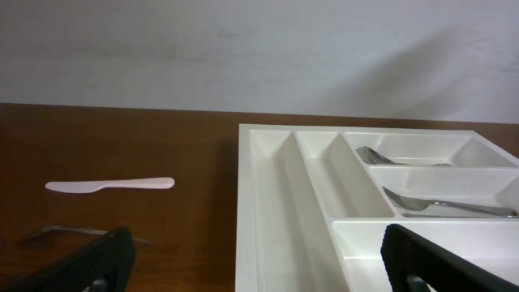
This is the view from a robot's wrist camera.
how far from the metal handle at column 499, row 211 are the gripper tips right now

Around 0.441 m.

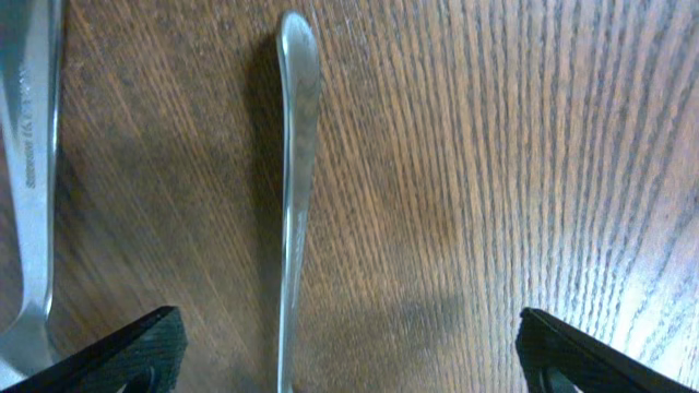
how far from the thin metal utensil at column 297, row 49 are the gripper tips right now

Around 0.071 m.

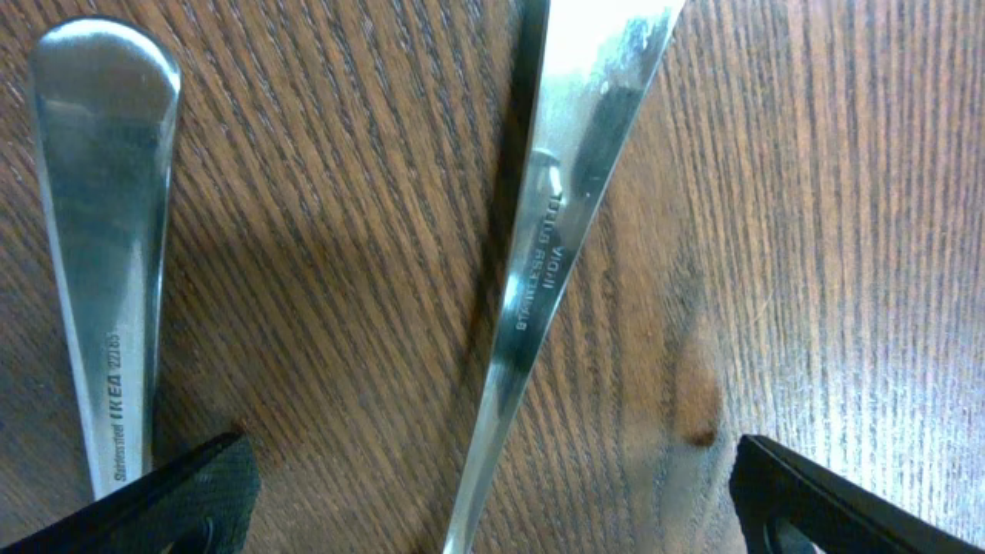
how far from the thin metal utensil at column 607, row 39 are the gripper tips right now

Around 0.074 m.

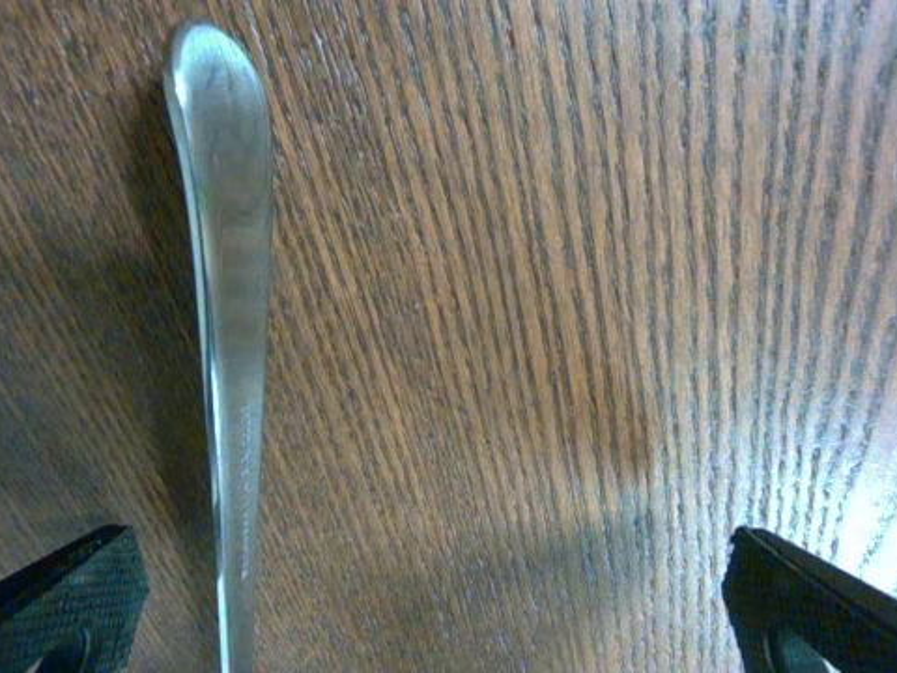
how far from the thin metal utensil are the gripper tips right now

Around 0.073 m.

